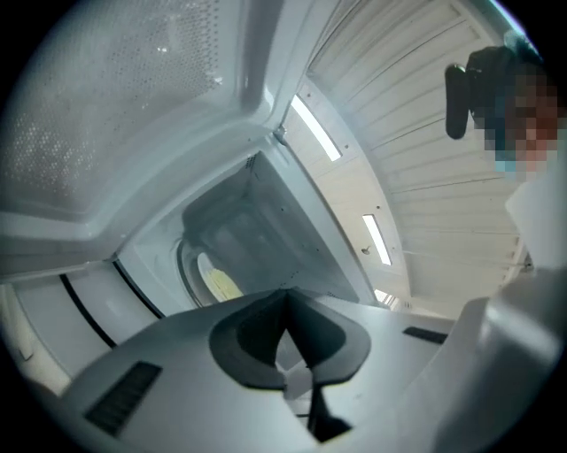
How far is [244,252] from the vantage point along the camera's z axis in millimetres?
366

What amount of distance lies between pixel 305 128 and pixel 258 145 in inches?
94.76

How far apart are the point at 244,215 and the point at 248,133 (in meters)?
0.279

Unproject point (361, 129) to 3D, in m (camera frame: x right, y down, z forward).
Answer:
(0.956, -1.192, 1.323)

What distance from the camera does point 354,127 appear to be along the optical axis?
133.0 centimetres

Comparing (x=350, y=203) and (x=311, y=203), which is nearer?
(x=311, y=203)

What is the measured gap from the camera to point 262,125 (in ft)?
0.317

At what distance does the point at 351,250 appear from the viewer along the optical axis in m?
0.162

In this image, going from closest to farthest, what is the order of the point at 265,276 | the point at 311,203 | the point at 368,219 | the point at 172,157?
the point at 172,157, the point at 311,203, the point at 265,276, the point at 368,219

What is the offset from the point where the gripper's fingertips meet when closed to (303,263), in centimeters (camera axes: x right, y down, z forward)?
(5.0, 6.4, 28.7)

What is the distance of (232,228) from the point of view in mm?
351

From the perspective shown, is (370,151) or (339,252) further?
(370,151)

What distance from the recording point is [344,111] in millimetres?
1282

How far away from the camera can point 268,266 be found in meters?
0.392

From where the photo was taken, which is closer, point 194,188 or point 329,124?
point 194,188

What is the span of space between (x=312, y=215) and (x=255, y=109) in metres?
0.112

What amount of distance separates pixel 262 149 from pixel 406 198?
216.2cm

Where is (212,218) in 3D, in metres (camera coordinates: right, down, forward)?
(-0.182, -0.017, 0.314)

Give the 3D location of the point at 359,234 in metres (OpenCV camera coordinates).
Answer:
(1.690, 0.208, 2.781)

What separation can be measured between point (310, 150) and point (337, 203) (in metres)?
1.213

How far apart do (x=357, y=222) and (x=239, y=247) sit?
9.124ft

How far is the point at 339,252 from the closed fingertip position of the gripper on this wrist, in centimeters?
7.8

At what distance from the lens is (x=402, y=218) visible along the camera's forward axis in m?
1.666

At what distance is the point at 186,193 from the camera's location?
4.03 inches

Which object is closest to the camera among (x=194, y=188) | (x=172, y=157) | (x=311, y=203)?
(x=172, y=157)

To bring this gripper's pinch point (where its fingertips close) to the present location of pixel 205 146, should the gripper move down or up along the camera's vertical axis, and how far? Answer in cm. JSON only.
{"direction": "up", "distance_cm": 10.8}

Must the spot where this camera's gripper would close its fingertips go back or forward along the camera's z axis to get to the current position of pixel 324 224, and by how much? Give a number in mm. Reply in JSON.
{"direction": "forward", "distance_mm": 40}
